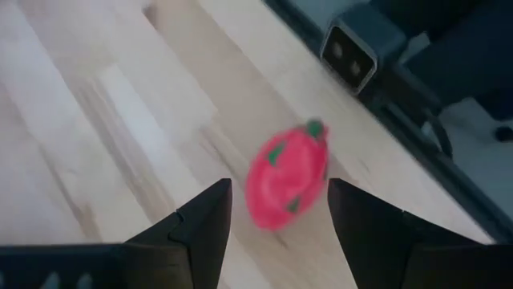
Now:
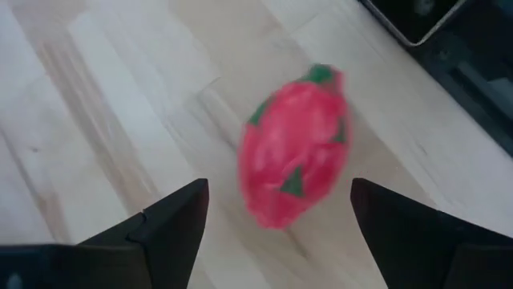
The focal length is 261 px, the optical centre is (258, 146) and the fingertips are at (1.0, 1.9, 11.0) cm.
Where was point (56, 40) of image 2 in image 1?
[88, 83]
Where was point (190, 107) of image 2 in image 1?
[195, 136]
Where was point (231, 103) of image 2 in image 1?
[226, 133]
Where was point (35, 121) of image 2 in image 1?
[73, 148]
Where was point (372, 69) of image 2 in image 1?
[330, 109]
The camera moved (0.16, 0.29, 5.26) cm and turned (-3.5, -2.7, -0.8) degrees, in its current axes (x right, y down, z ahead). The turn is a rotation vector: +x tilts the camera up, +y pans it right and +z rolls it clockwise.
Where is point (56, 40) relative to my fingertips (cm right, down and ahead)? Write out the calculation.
Match in image 1: (88, 83)
Lens distortion: small
With the camera's turn undone = (88, 83) rotated by (3.5, 2.7, 0.8) degrees = (103, 66)
Shift in x = 103 - 56 = 47 px
Pixels from centre = 103 - 258 = -155 px
Depth = (focal length · move right - pixels from centre · move ahead) / shift = (261 · 0.16 - (-155) · 5.26) / 47 = (41.76 - (-815.3)) / 47 = 857.06 / 47 = 18.2 cm
Right of the camera ≈ -14.3 cm
Down from the camera ≈ -7.5 cm
From the fingertips = (right, down, depth) - fingertips = (-14.3, -7.5, 18.2) - (1.0, 1.9, 11.0) = (-15.3, -9.4, 7.2) cm
Is that point where the fingertips would close? no
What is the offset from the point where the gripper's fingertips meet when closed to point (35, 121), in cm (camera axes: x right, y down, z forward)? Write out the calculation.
Match in image 1: (73, 148)
Lens distortion: small
With the camera's turn undone = (73, 148) rotated by (3.5, 2.7, 0.8) degrees = (91, 130)
Shift in x = 91 - 35 = 56 px
Pixels from centre = 91 - 258 = -167 px
Depth = (focal length · move right - pixels from centre · move ahead) / shift = (261 · 0.16 - (-167) · 5.26) / 56 = (41.76 - (-878.42)) / 56 = 920.18 / 56 = 16.4 cm
Right of the camera ≈ -14.2 cm
Down from the camera ≈ -1.6 cm
From the fingertips = (right, down, depth) - fingertips = (-14.2, -1.6, 16.4) - (1.0, 1.9, 11.0) = (-15.2, -3.5, 5.4) cm
Is that point where the fingertips would close? no
